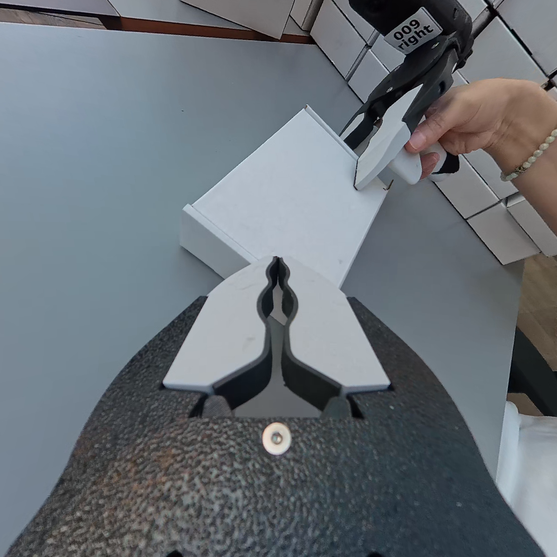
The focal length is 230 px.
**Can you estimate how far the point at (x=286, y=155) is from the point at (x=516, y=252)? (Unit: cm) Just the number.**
46.3

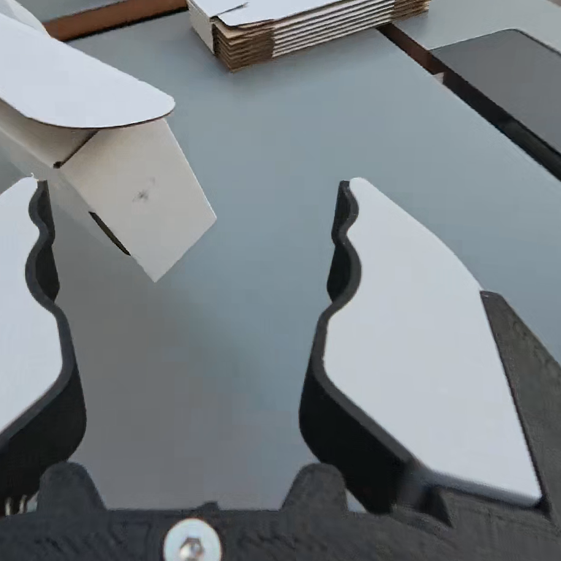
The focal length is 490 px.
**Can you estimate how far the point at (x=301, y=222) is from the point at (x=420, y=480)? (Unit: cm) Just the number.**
32.0

